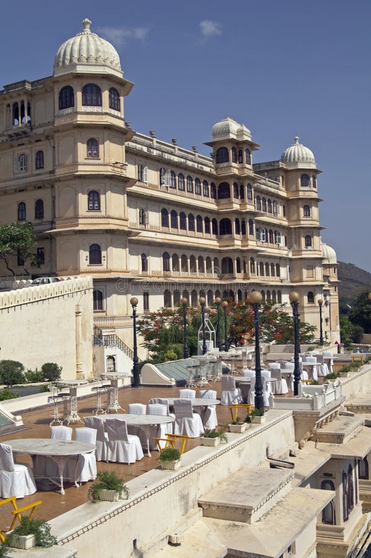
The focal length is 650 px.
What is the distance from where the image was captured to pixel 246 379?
23.3 metres

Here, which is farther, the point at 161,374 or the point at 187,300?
the point at 187,300

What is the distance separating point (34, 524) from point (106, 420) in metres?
4.89

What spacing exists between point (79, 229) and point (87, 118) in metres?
7.54

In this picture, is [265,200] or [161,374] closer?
[161,374]

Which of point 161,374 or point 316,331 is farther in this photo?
point 316,331

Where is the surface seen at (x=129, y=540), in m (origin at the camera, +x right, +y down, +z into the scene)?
(-0.97, 4.51, 11.23)

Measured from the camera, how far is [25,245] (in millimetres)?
43531

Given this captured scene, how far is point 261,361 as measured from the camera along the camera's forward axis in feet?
116

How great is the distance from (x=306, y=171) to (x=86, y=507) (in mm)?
69935

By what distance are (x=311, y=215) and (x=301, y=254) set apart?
16.3 ft

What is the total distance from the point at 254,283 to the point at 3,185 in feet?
85.7

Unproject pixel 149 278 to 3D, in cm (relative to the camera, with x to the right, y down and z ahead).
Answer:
(-278, -2, 5019)

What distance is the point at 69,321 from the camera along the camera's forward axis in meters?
37.0

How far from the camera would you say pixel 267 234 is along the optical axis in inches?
2844

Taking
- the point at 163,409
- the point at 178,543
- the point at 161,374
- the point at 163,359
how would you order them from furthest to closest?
the point at 163,359 → the point at 161,374 → the point at 163,409 → the point at 178,543

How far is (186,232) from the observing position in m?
57.3

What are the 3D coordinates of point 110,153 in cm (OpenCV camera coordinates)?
(-508, -850, 4403)

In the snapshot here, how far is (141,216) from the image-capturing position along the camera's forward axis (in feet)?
167

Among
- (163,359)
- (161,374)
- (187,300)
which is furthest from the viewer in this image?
(187,300)

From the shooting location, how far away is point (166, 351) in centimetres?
3716

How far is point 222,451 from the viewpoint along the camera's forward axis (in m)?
14.9

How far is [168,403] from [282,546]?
6828 millimetres
